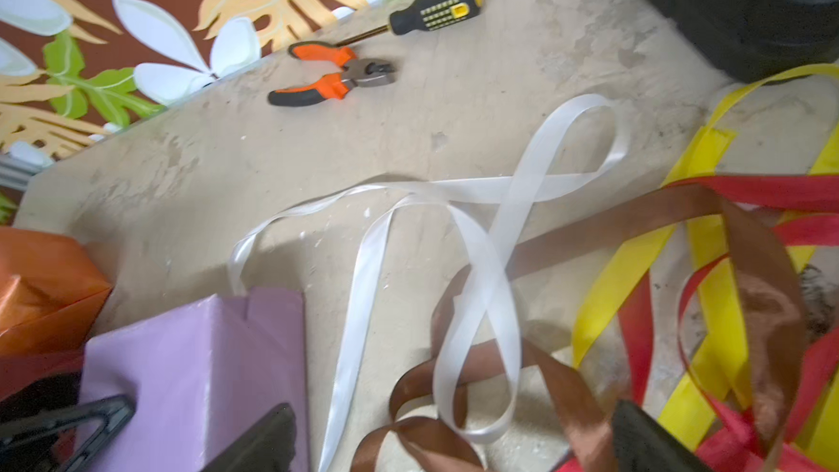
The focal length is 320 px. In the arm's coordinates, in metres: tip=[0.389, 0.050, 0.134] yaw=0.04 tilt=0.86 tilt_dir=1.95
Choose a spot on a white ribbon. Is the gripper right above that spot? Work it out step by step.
White ribbon: at (486, 270)
Going straight down, the gripper lands at: (522, 388)
Offset right in the image ~ -0.020 m
Offset up in the image ~ 0.072 m
Image right, in the arm's axes = (cos(yaw), sin(yaw)) = (cos(0.04), sin(0.04)) = (0.999, 0.040)
Image up, in the arm's axes = (-sin(yaw), cos(yaw)) = (-0.040, 0.999)
Move = offset right * image right + offset up * image up = -0.020 * (0.999, 0.040) + 0.072 * (-0.040, 0.999) = (-0.023, 0.071) m
Goal = tip + move = (0.389, 0.050) + (-0.023, 0.071) = (0.366, 0.121) m
Length of the move = sqrt((-0.023)**2 + 0.071**2) = 0.075 m
Lined up (within 0.02 m)? 0.075 >= 0.02, so no
